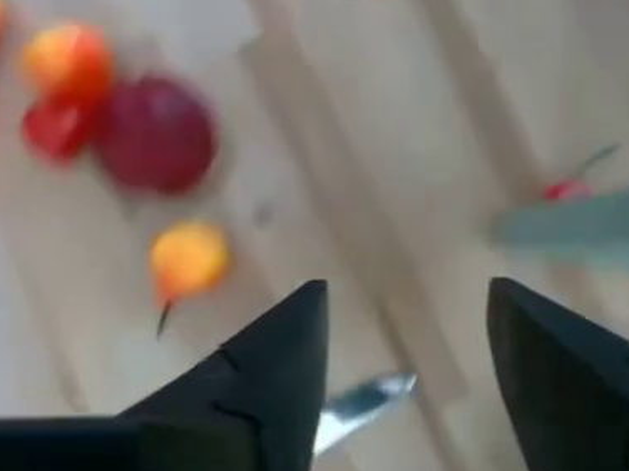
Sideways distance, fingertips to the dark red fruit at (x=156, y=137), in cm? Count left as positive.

8.8

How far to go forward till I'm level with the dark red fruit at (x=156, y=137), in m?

0.099

